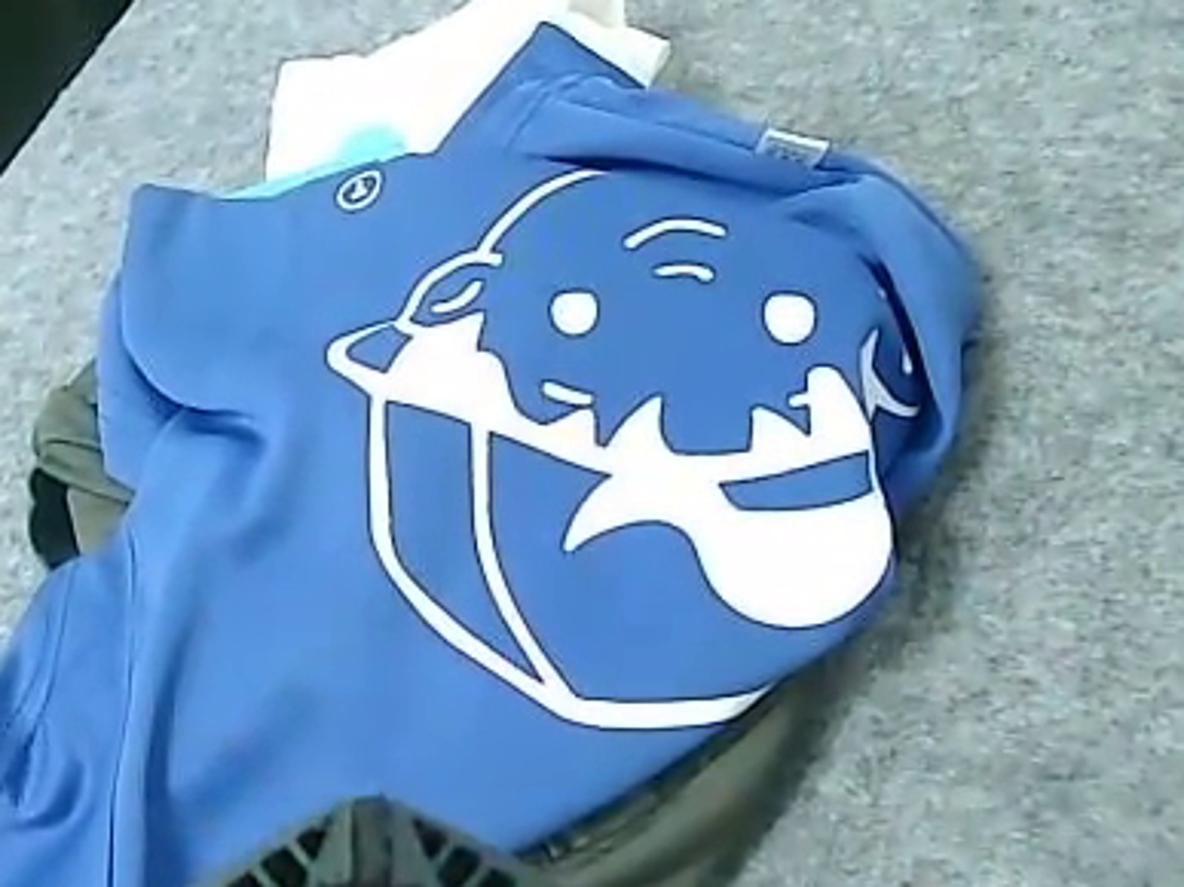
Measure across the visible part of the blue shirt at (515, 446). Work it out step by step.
True span ≈ 23.6 cm
Endpoints: (6, 648), (970, 266)
Span in the image = √((970 - 6)² + (648 - 266)²) = 1037 px
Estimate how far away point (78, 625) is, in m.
0.315
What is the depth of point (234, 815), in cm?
27.1
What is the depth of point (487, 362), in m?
0.274
